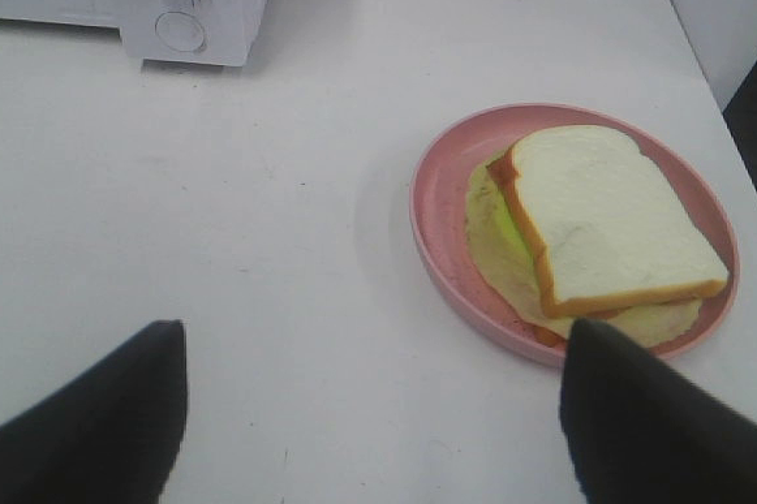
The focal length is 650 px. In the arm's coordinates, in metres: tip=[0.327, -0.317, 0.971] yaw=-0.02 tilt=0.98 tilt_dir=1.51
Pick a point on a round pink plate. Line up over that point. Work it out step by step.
Round pink plate: pixel (437, 189)
Where the gripper would land: below the picture
Error right in the picture ≈ 0.065 m
Error up in the picture ≈ 0.219 m
Picture right, in the arm's axes = (cos(yaw), sin(yaw)) = (cos(-0.02), sin(-0.02)) = (1.000, -0.020)
Picture up, in the arm's axes = (-sin(yaw), cos(yaw)) = (0.020, 1.000)
Move = error right · picture right + error up · picture up = 0.065 · (1.000, -0.020) + 0.219 · (0.020, 1.000) = (0.069, 0.218) m
Target = tip + move = (0.327, -0.317) + (0.069, 0.218) = (0.396, -0.099) m
Distance to move = √(0.069² + 0.218²) = 0.229 m
Lined up before moving (within 0.02 m)? 0.229 ≥ 0.02, so no
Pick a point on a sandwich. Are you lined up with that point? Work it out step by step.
Sandwich: pixel (606, 224)
Where the gripper would land: below the picture
Error right in the picture ≈ 0.157 m
Error up in the picture ≈ 0.167 m
Picture right, in the arm's axes = (cos(yaw), sin(yaw)) = (cos(-0.02), sin(-0.02)) = (1.000, -0.020)
Picture up, in the arm's axes = (-sin(yaw), cos(yaw)) = (0.020, 1.000)
Move = error right · picture right + error up · picture up = 0.157 · (1.000, -0.020) + 0.167 · (0.020, 1.000) = (0.160, 0.164) m
Target = tip + move = (0.327, -0.317) + (0.160, 0.164) = (0.487, -0.153) m
Distance to move = √(0.160² + 0.164²) = 0.229 m
Lined up (within 0.02 m)? 0.229 ≥ 0.02, so no
